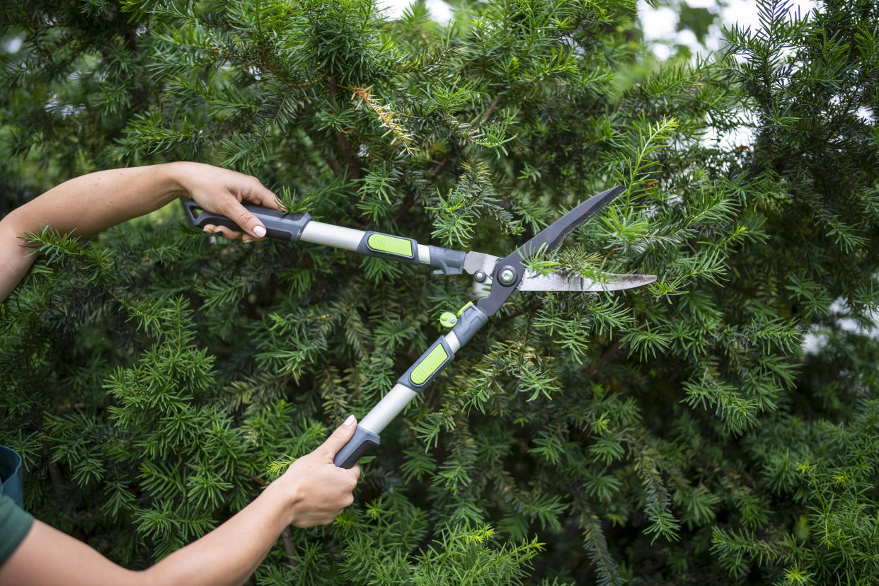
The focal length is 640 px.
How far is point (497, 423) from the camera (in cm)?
102.8
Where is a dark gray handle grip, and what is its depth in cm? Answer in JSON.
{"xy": [261, 214], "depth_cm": 90.3}
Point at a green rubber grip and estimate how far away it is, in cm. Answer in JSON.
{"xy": [388, 247], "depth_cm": 87.8}
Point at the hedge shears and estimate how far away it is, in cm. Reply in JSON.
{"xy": [443, 262], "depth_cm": 88.3}
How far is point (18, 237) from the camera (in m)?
0.877
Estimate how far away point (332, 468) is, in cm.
82.5
